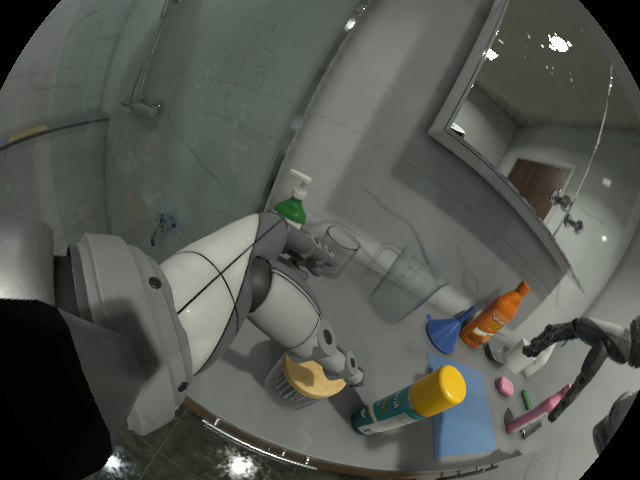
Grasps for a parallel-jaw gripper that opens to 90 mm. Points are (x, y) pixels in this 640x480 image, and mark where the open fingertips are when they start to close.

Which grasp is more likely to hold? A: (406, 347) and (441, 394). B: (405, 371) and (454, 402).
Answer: B

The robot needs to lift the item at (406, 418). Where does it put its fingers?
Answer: [[420, 369], [442, 420]]

